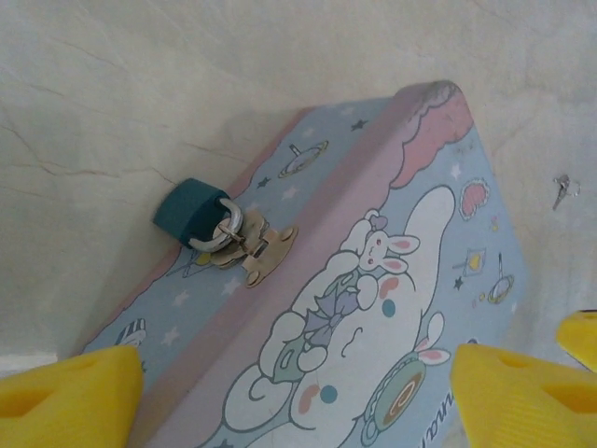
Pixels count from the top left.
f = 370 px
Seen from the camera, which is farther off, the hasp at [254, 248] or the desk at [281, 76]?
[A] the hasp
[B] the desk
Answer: B
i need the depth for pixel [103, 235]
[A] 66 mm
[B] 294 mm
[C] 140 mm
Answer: C
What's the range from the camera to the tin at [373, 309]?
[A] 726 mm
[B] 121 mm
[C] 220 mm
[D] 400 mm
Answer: B
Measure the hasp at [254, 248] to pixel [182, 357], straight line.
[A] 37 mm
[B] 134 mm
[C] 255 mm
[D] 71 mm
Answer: A
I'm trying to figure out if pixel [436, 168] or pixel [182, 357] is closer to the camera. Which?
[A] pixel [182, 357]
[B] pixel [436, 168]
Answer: A
